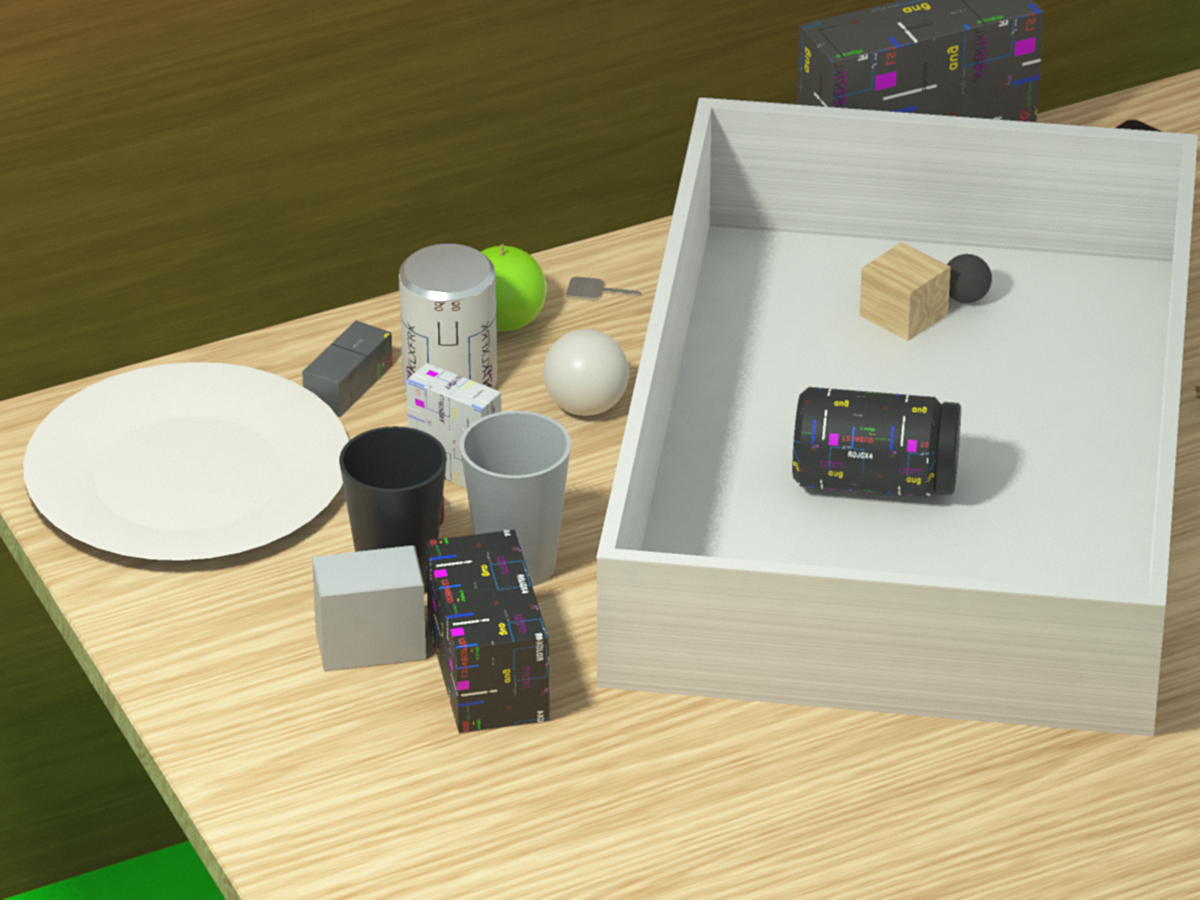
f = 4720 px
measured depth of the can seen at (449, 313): 3.6 m.
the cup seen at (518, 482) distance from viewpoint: 3.4 m.
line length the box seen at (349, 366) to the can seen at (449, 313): 0.1 m.
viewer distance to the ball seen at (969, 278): 3.8 m.
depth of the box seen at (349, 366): 3.7 m.
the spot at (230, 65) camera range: 4.0 m.
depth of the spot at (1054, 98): 4.4 m.
